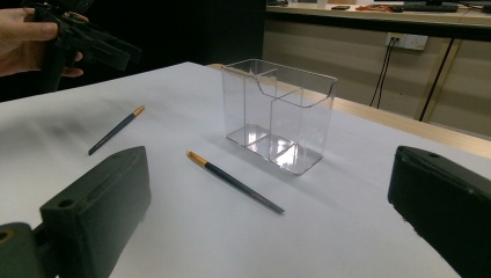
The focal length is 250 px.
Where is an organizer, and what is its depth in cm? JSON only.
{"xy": [285, 130], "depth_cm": 26.8}
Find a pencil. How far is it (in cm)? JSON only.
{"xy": [198, 159], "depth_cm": 30.5}
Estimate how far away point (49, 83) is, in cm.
35.3
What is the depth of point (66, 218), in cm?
5.2
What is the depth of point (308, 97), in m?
0.297
